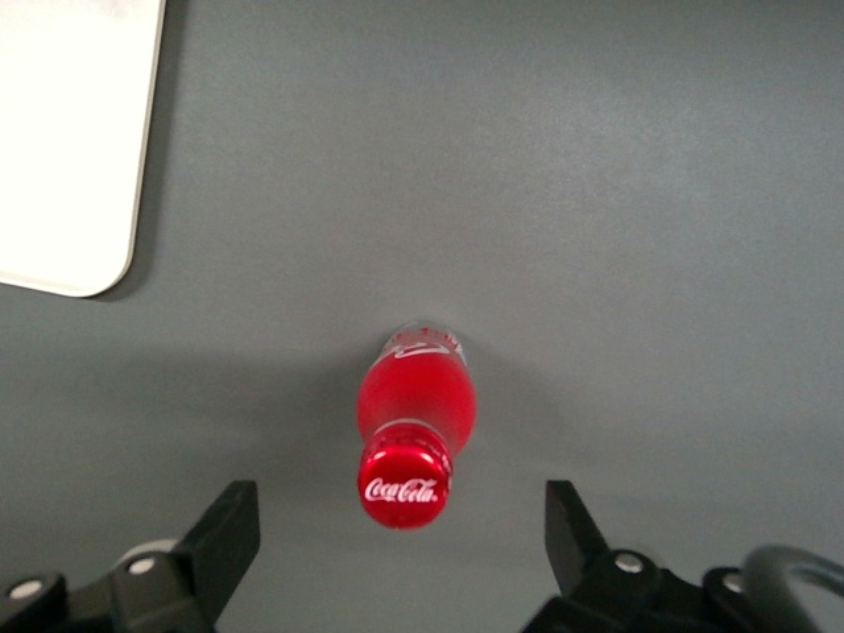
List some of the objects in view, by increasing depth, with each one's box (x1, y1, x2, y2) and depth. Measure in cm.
red Coca-Cola bottle: [357, 322, 476, 529], 16.2 cm
white tray: [0, 0, 164, 297], 30.0 cm

